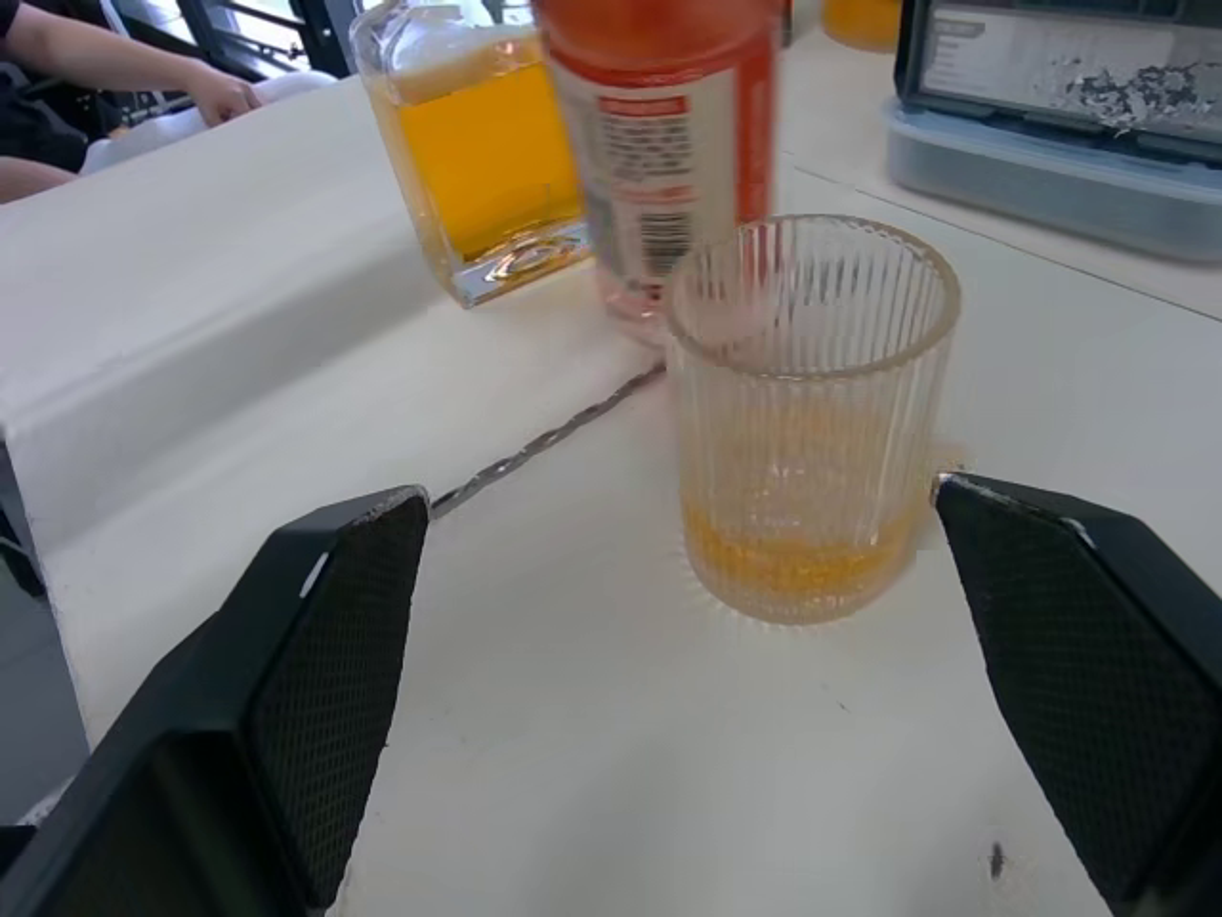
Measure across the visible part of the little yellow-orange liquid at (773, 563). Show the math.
Physical size ≈ 6.0 cm
Opposite edges: (691, 559), (897, 569)
Size in the image = √((897 - 691)² + (569 - 559)²) = 206 px
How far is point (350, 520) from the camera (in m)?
0.078
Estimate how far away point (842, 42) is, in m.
0.535
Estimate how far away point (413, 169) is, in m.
0.315
